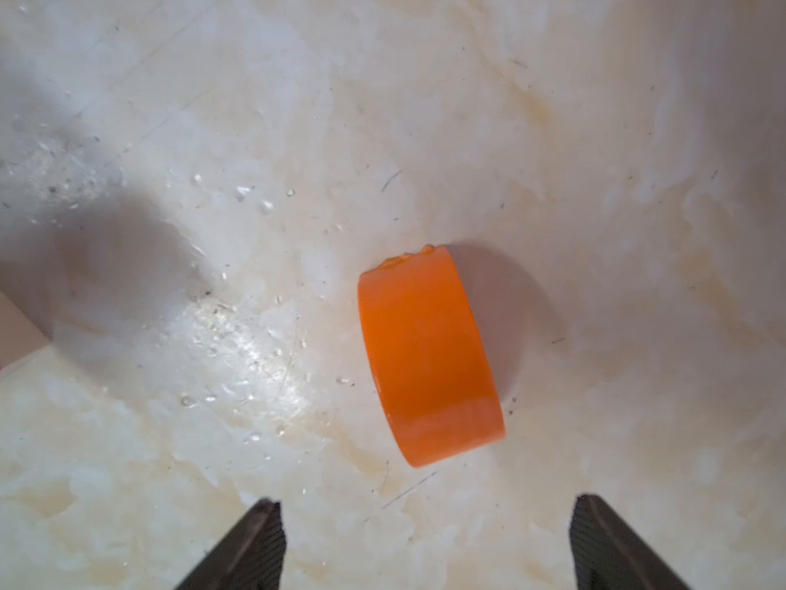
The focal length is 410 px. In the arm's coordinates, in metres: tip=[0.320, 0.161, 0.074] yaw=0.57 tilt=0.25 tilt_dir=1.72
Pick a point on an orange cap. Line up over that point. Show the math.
Orange cap: pixel (428, 361)
Spot straight below the gripper: (416, 458)
Offset right in the picture ≈ 0.004 m
Offset up in the picture ≈ 0.028 m
Picture right, in the arm's axes = (cos(yaw), sin(yaw)) = (cos(0.57), sin(0.57)) = (0.842, 0.540)
Picture up, in the arm's axes = (-sin(yaw), cos(yaw)) = (-0.540, 0.842)
Move = offset right × picture right + offset up × picture up = 0.004 × (0.842, 0.540) + 0.028 × (-0.540, 0.842) = (-0.012, 0.026) m
Target = tip + move = (0.320, 0.161) + (-0.012, 0.026) = (0.308, 0.187) m
Distance to move = √((-0.012)² + 0.026²) = 0.029 m
Lined up already (within 0.02 m)? 0.029 ≥ 0.02, so no
